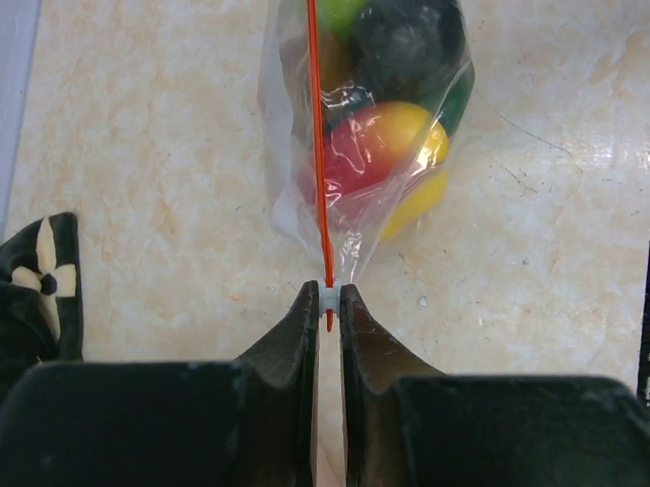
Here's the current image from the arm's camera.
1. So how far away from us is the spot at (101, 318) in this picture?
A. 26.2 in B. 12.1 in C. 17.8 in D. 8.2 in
C
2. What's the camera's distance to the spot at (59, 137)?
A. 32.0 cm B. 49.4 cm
B
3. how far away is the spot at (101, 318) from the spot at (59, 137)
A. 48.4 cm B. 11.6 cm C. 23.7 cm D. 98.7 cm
C
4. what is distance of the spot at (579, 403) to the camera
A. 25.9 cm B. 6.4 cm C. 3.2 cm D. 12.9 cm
C
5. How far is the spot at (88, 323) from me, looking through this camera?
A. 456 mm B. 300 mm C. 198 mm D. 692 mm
A
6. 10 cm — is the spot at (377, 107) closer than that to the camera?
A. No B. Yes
A
